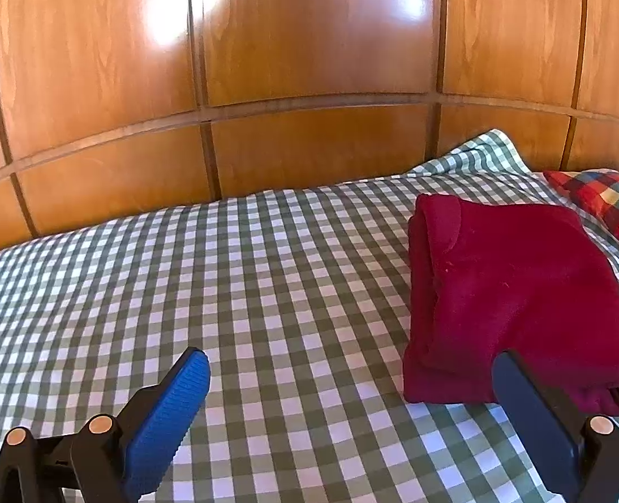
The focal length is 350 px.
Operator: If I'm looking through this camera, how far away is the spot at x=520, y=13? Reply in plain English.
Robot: The depth of the spot at x=520, y=13 is 18.0 in.
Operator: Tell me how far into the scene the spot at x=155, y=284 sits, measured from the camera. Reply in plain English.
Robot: The z-distance from the camera to the spot at x=155, y=284 is 14.8 in.
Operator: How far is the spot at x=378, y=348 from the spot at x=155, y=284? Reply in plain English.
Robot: Between the spot at x=378, y=348 and the spot at x=155, y=284, the distance is 10.1 in.
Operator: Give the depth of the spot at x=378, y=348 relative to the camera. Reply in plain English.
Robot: Looking through the camera, the spot at x=378, y=348 is about 11.4 in away.
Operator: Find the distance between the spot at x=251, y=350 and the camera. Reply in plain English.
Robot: Looking through the camera, the spot at x=251, y=350 is about 11.7 in away.
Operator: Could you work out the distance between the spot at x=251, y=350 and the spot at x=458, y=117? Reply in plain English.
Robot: Going straight from the spot at x=251, y=350 to the spot at x=458, y=117 covers 21.5 in.
